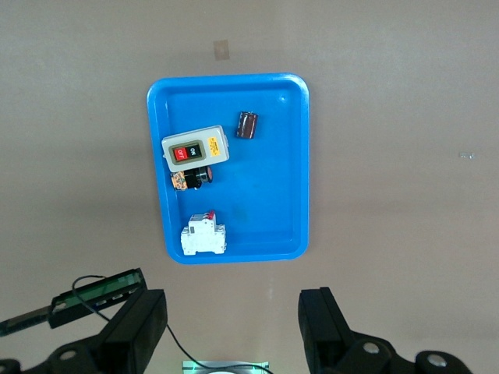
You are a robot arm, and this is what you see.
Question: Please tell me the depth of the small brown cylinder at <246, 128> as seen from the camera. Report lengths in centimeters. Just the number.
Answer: 50.7

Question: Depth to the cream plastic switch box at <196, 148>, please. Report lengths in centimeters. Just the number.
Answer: 48.4

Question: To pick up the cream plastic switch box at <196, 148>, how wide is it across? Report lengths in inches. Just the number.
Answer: 2.3

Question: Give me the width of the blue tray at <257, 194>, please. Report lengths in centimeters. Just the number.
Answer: 26.1

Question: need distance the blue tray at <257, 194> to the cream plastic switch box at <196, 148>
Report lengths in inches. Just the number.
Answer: 5.8

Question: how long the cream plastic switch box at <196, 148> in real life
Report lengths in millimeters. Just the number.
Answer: 104

